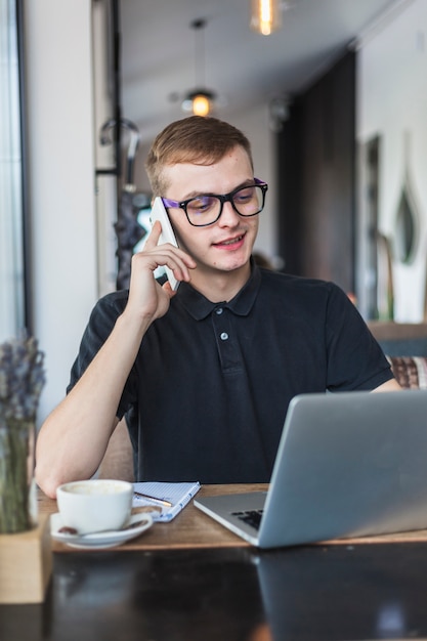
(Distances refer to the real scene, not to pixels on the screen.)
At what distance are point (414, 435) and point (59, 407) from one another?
654 mm

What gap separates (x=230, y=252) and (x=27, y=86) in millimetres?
1085

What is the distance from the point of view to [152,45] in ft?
23.7

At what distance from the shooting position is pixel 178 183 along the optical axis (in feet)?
5.54

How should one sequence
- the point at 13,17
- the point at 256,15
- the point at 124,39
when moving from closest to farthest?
the point at 13,17
the point at 256,15
the point at 124,39

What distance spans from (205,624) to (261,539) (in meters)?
0.22

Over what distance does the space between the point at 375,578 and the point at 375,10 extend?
6.90 m

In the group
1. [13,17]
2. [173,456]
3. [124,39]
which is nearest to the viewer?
[173,456]

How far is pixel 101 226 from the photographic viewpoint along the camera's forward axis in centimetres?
395

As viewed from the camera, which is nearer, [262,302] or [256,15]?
[262,302]

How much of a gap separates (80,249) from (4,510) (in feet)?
5.19

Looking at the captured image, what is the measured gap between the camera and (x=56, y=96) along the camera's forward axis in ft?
7.95

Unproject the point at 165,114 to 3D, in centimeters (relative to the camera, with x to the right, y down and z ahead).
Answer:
(-65, -277, 1108)

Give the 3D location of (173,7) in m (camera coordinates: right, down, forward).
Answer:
(-0.30, -2.34, 6.18)

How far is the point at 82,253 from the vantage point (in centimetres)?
246

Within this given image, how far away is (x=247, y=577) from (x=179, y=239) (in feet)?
2.94

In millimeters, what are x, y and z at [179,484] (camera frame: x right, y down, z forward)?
(-57, 279, 1398)

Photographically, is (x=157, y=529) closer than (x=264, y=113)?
Yes

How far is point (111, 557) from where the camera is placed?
1.05 metres

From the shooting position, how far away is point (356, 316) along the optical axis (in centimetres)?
185

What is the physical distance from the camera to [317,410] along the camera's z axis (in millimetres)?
965

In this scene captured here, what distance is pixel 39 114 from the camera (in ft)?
7.97

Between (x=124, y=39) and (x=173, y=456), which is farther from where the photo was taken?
(x=124, y=39)
